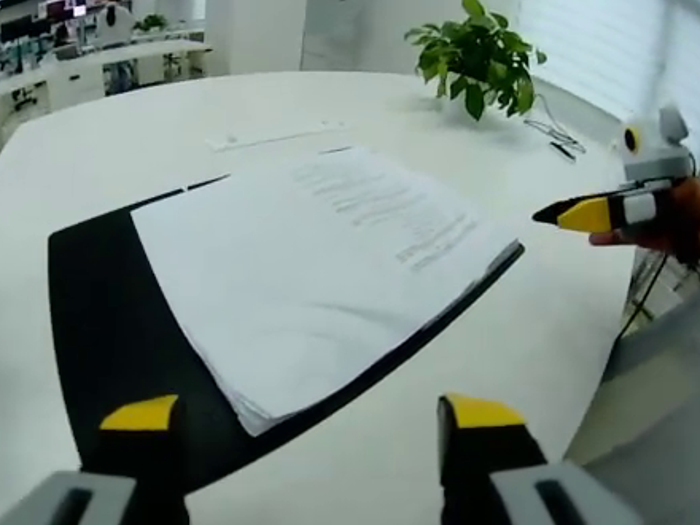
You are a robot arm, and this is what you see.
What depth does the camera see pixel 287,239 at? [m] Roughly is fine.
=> 0.33
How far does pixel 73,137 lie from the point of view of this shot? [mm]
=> 473
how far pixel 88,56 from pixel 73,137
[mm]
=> 2476
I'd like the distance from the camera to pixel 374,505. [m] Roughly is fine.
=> 0.16
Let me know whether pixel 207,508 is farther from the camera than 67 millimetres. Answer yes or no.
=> yes
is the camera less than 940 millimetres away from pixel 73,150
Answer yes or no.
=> yes
